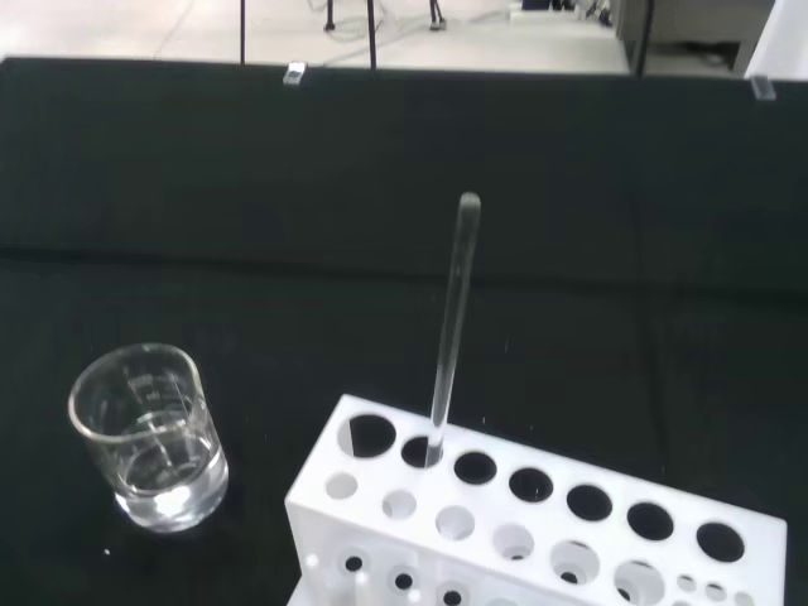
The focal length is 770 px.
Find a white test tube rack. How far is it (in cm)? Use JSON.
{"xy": [530, 518], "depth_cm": 36.5}
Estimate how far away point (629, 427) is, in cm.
51.0
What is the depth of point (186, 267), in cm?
63.1
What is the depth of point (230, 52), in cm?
247.5
